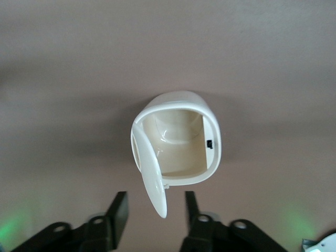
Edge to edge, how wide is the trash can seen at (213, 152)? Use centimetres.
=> approx. 13 cm
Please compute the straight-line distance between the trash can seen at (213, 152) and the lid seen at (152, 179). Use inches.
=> approx. 4 in
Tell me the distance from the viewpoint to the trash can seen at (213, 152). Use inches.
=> approx. 12 in
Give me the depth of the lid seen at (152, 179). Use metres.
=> approx. 0.28 m
